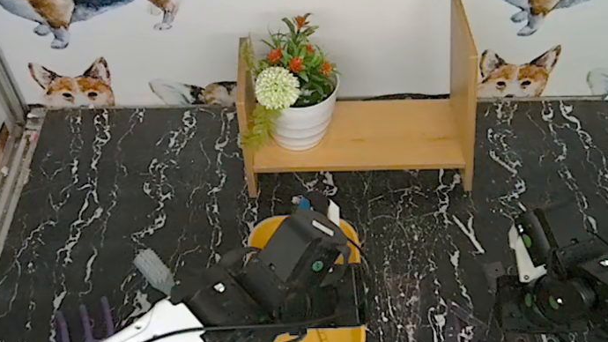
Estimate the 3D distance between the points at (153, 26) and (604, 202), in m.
0.819
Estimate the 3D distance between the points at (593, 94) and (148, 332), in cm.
106.1
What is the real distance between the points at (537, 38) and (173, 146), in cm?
68.1
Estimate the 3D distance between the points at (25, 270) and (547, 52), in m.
0.972
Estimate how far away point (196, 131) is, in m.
1.210
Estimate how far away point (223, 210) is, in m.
1.097
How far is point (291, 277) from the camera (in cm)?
58.7
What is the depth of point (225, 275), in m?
0.589
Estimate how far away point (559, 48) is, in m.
1.203
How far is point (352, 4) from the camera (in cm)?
111.5
